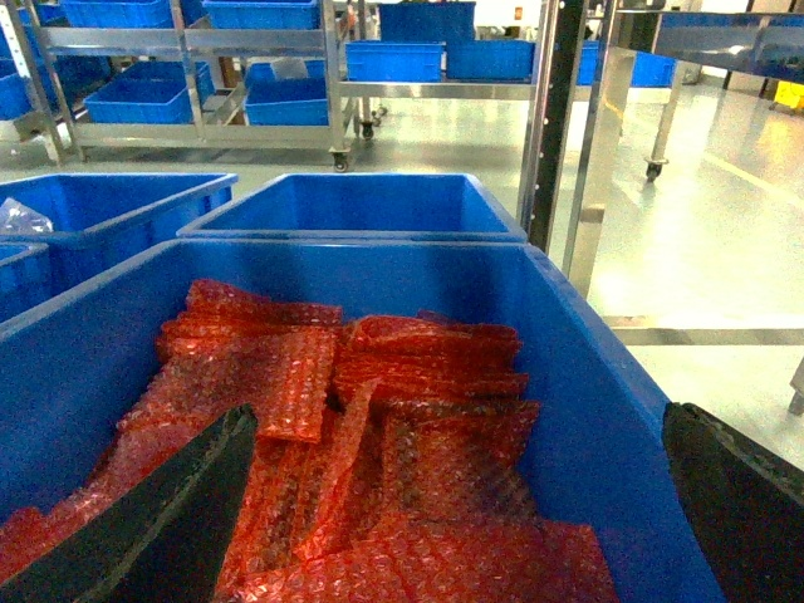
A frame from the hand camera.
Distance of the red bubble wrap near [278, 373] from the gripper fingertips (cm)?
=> around 28.2 cm
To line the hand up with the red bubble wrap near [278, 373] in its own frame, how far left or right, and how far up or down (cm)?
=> 10.7 cm left and 14.9 cm down
